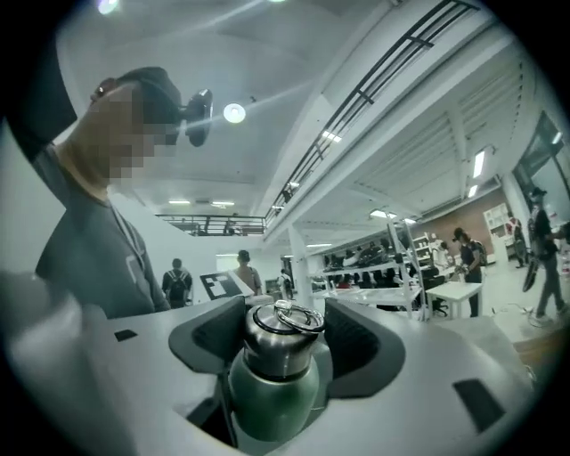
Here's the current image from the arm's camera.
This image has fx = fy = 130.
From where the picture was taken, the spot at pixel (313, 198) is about 240.1 cm away.
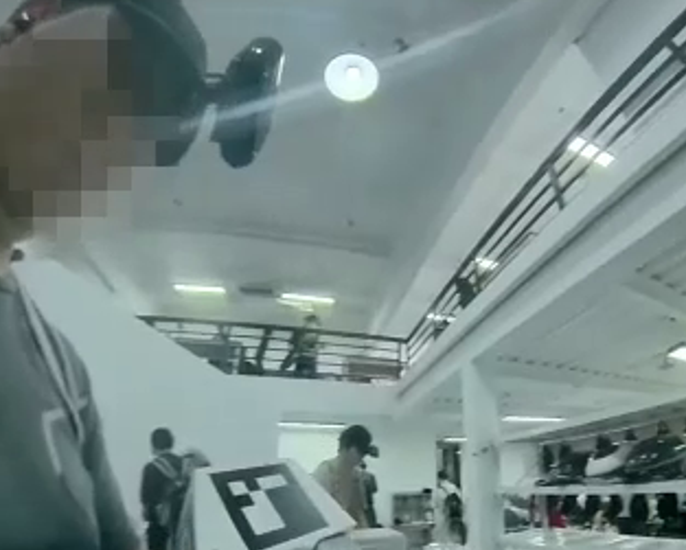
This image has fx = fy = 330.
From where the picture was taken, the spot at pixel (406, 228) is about 562.6 cm away.
